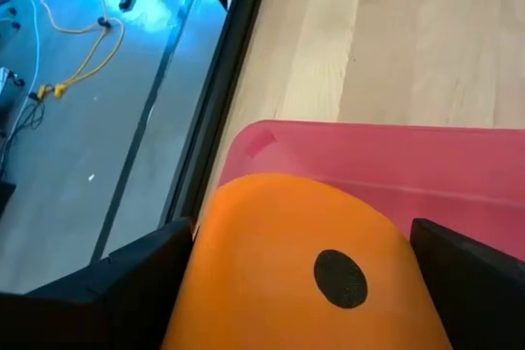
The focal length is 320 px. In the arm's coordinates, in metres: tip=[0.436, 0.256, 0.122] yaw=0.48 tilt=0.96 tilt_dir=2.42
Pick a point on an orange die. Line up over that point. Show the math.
Orange die: pixel (292, 267)
Where the gripper would land: (295, 232)
Error right in the picture ≈ 0.008 m
Error up in the picture ≈ -0.018 m
Picture right, in the arm's axes = (cos(yaw), sin(yaw)) = (cos(0.48), sin(0.48)) = (0.887, 0.462)
Picture up, in the arm's axes = (-sin(yaw), cos(yaw)) = (-0.462, 0.887)
Move = error right · picture right + error up · picture up = 0.008 · (0.887, 0.462) + (-0.018) · (-0.462, 0.887) = (0.015, -0.012) m
New position = tip + move = (0.436, 0.256) + (0.015, -0.012) = (0.451, 0.244) m
Distance to move = √(0.015² + (-0.012)²) = 0.019 m
Lined up already (within 0.02 m)? 0.019 < 0.02, so yes
